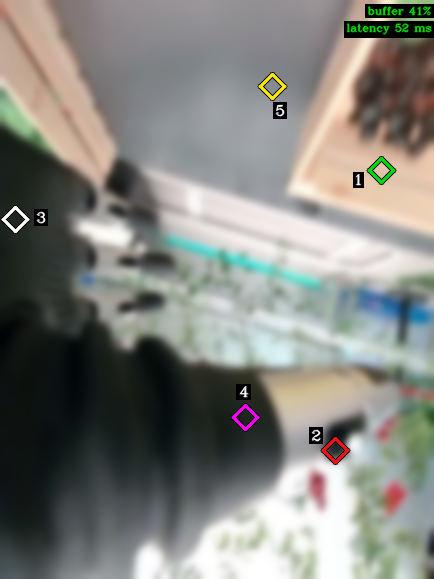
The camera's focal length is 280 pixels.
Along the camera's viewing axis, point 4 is 3.1 inches out.
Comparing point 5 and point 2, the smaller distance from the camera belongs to point 2.
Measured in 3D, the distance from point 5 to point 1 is 6.9 inches.
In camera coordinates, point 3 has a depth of 2.9 inches.
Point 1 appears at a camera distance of 14.2 inches.
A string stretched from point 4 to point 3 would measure 3.2 inches.
